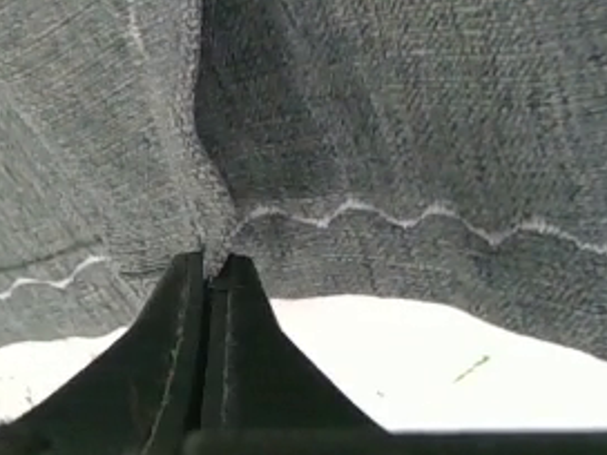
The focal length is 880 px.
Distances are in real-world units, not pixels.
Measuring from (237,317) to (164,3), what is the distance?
0.068 m

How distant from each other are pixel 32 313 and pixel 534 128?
0.147 meters

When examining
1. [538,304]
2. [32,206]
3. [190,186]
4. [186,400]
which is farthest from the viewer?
[32,206]

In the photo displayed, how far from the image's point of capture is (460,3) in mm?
133

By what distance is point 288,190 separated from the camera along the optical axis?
0.581 ft

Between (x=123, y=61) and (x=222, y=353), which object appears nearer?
(x=222, y=353)

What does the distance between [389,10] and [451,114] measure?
20 mm

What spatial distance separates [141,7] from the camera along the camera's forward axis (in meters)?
0.155

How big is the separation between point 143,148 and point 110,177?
0.014 m

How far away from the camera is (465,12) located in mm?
133

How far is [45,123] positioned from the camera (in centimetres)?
18.2

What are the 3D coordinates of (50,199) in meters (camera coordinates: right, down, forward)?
(-0.059, -0.007, 0.202)

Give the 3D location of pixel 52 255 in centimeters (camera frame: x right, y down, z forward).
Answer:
(-6.2, 0.7, 21.4)

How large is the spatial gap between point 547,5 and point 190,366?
73 mm

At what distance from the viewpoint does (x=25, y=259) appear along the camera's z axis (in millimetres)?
218

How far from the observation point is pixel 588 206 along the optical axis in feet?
0.462

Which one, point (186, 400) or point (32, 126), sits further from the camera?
point (32, 126)

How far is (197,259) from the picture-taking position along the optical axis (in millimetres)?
142

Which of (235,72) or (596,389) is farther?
(596,389)

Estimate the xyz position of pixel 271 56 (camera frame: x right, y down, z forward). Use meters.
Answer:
(-0.006, -0.031, 0.158)

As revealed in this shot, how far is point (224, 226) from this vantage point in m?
0.181

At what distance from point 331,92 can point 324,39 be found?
0.011m

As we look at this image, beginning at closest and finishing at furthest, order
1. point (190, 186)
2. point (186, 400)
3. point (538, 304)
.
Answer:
1. point (186, 400)
2. point (538, 304)
3. point (190, 186)
